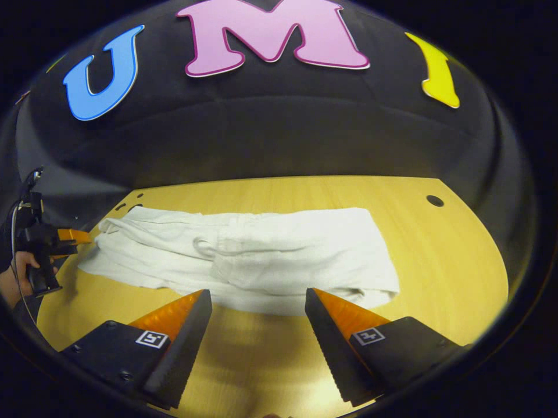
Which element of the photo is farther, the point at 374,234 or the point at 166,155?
the point at 166,155

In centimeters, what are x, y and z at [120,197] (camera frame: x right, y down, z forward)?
(-59.0, -5.7, 50.7)

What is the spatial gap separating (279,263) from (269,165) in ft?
1.006

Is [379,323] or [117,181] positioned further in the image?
[117,181]

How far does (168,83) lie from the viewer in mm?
261

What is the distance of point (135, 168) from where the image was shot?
0.431 metres

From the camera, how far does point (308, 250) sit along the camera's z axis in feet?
0.850

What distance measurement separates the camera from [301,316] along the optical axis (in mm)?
198

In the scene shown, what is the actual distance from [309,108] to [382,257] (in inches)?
13.73

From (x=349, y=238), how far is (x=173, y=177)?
0.493 m

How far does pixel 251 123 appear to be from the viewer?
37.0cm

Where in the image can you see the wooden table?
(452,255)

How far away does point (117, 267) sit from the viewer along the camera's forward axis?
25.0 cm

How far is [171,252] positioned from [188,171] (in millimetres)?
285

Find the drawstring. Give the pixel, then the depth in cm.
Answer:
[205,247], 27.5 cm

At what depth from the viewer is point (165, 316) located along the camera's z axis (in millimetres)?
84

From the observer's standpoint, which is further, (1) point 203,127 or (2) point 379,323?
(1) point 203,127

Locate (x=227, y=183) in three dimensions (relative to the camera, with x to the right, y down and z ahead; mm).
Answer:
(-141, -82, 495)

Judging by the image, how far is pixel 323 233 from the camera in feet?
0.920
